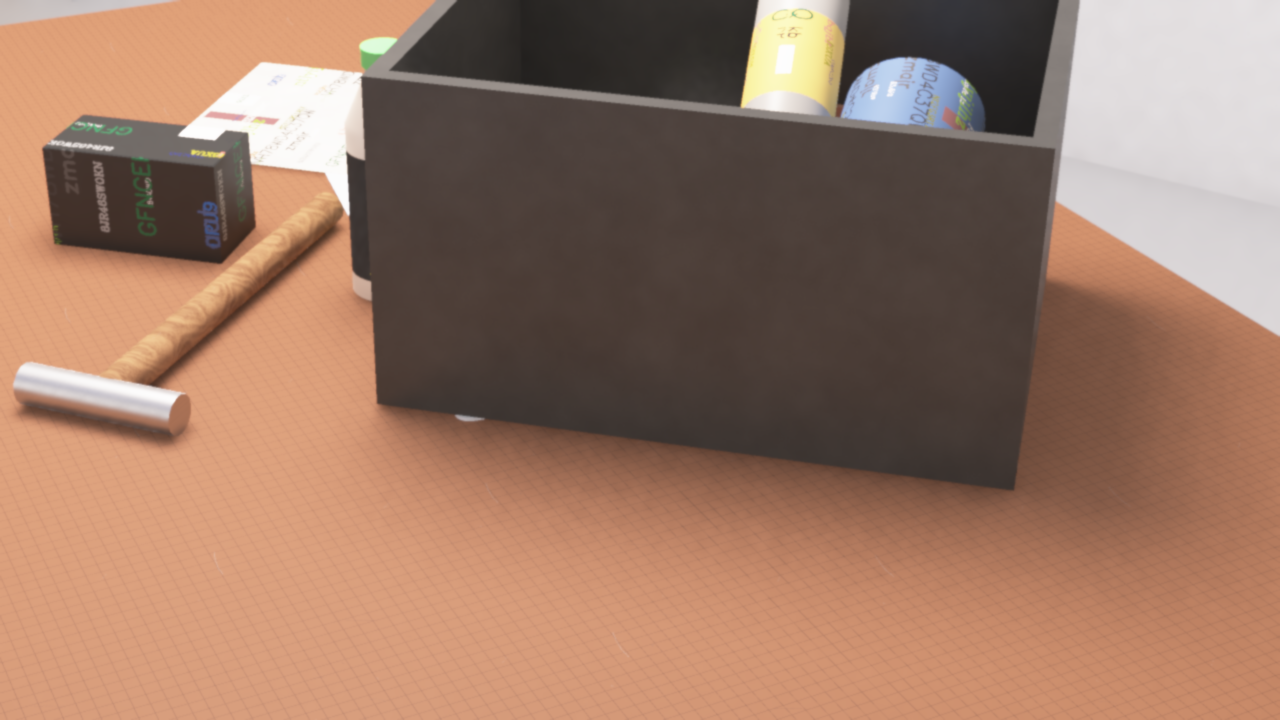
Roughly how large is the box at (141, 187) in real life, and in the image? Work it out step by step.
True size: about 14.6 cm
Opposite edges: (46, 177), (253, 199)
Apparent size = sqrt((253 - 46)^2 + (199 - 177)^2) = 208 px
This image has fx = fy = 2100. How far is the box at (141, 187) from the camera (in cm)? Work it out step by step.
Distance from the camera = focal length * true size / apparent size = 2100 * 14.6 / 208 = 147.4 cm
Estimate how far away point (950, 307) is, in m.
1.204
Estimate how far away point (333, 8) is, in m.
1.991
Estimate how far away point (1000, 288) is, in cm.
119.2
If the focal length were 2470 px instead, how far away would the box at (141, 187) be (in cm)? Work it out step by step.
Distance from the camera = focal length * true size / apparent size = 2470 * 14.6 / 208 = 173.4 cm
